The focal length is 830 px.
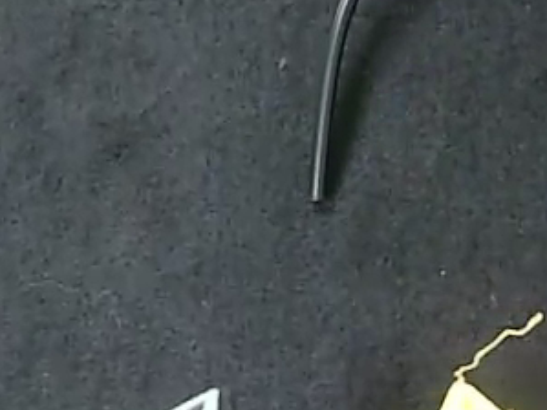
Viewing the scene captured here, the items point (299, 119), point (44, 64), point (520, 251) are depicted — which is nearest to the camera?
point (520, 251)

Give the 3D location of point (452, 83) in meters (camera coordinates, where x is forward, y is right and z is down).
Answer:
(0.167, 0.035, -0.024)

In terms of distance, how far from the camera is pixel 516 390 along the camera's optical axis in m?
0.145

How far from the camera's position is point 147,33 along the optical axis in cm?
19.0

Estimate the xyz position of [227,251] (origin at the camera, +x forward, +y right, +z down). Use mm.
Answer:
(168, -9, 9)

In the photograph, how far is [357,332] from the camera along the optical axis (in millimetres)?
156

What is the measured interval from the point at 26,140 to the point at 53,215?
0.020 m

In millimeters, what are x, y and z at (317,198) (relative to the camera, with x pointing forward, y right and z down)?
(166, 9, -1)

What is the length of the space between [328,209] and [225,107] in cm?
3.3

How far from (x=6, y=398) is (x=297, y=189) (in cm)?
7.5

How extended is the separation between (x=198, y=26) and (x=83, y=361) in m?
0.077

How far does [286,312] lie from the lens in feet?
0.528

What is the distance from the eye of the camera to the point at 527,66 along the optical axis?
16.4cm

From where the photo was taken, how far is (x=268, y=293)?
6.43 inches

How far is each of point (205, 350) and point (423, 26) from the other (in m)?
0.079

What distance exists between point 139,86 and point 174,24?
16 millimetres

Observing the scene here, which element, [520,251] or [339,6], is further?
[339,6]

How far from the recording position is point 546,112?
0.526 feet

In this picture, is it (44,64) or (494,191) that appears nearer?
(494,191)

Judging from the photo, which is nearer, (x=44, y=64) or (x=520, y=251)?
(x=520, y=251)

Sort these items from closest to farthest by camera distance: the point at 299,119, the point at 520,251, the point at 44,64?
the point at 520,251 < the point at 299,119 < the point at 44,64

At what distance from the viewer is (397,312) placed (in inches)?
6.11

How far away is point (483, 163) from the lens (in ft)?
0.525
